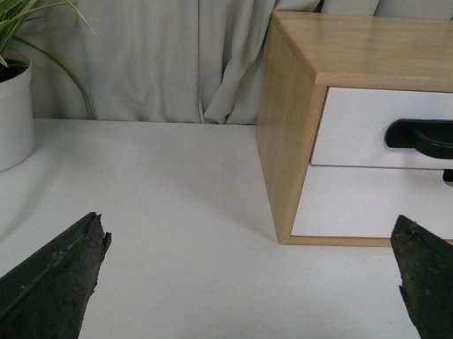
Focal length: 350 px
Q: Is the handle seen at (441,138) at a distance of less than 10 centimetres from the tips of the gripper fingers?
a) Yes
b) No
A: b
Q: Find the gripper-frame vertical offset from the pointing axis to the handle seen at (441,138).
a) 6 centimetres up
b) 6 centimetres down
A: b
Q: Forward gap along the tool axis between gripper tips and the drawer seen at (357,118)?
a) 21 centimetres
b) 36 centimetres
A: a
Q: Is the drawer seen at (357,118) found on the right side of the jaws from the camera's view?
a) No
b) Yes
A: b
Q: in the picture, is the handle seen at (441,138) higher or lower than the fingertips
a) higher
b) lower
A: a
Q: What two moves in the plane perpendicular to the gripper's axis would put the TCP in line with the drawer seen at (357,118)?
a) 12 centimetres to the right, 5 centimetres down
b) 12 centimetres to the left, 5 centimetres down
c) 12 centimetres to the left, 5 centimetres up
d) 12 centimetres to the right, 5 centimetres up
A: a
